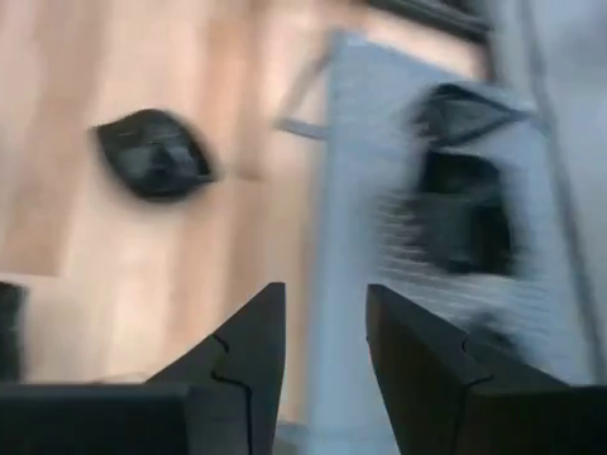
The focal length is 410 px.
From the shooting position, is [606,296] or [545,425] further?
[606,296]

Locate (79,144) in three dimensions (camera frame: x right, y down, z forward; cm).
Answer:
(-19.7, -7.3, 35.1)

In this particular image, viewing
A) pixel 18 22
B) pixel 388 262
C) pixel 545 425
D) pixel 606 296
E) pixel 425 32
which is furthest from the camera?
pixel 606 296

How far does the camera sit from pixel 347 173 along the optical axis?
28.4 centimetres

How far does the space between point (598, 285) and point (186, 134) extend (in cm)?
194.4

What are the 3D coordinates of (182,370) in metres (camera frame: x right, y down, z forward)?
(-0.018, 0.022, 0.061)

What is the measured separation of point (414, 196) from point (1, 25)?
1.280ft

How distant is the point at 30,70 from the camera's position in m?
0.354

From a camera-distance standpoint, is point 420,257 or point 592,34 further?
point 592,34

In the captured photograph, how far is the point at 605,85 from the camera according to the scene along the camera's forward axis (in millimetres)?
2515

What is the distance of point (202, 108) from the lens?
410 millimetres

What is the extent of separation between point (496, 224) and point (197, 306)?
0.244 m

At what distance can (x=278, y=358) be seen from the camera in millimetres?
89

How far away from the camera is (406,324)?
80 millimetres

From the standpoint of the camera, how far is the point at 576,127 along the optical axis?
2.258 m

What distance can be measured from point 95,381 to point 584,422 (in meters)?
0.337

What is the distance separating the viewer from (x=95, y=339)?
1.021 feet
